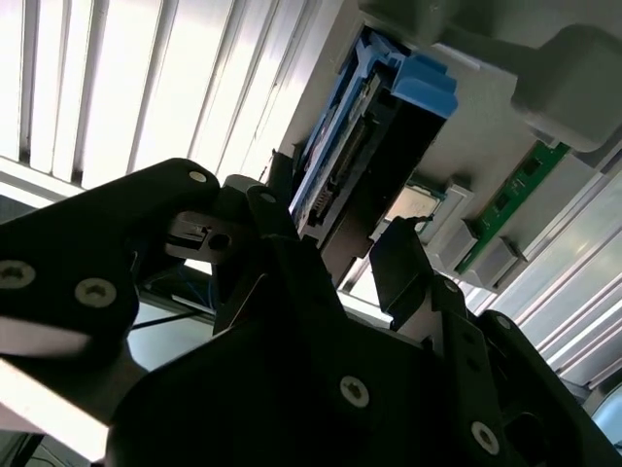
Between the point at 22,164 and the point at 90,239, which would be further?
the point at 22,164

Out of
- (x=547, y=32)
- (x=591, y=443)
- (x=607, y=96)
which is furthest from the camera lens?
(x=547, y=32)

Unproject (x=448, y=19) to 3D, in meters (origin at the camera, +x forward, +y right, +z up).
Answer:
(0.220, 0.080, 0.122)

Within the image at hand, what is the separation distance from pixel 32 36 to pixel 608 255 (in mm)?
446

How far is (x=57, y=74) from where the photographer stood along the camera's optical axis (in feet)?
0.839

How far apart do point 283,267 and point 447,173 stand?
21.5cm

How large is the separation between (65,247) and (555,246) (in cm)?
33.5

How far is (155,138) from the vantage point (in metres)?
0.277

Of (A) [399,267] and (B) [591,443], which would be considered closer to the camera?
(B) [591,443]

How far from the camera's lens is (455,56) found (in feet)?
0.743

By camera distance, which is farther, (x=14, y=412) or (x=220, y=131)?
(x=220, y=131)

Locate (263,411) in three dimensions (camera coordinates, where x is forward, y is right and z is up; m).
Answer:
(0.062, -0.007, -0.029)

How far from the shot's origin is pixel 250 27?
234 mm

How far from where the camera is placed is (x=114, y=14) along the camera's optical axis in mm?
234

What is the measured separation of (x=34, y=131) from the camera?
27.9cm

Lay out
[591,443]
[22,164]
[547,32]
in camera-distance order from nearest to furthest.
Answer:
[591,443] → [547,32] → [22,164]

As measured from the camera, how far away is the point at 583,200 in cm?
28.1

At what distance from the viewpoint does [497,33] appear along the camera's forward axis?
0.222 meters

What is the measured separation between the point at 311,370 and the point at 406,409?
0.022 metres

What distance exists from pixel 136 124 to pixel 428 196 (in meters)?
0.211

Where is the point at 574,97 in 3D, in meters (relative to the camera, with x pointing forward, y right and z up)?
(0.110, 0.077, 0.039)

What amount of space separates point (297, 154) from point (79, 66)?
0.511 feet

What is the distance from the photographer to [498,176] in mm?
267
